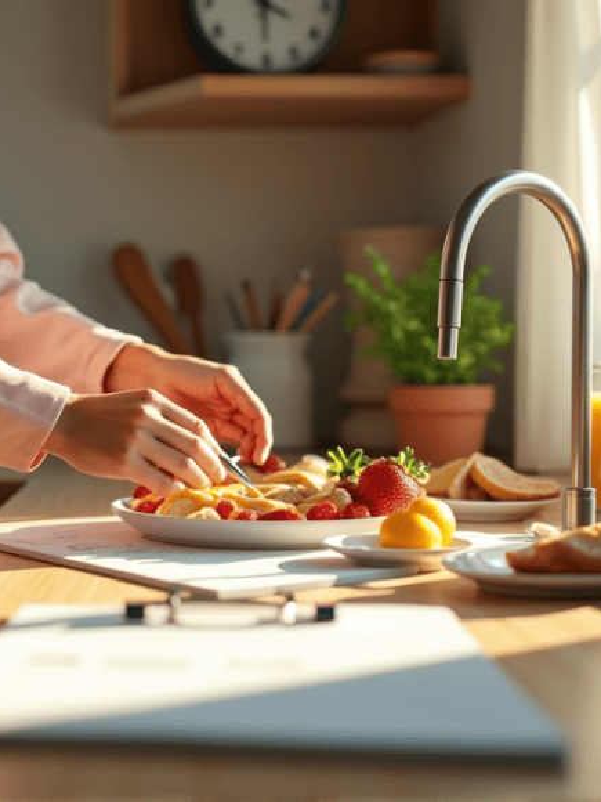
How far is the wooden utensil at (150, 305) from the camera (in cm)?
231.6
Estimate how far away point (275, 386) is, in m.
2.19
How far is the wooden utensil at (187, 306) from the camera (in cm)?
233.4
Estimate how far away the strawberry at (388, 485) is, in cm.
111.2
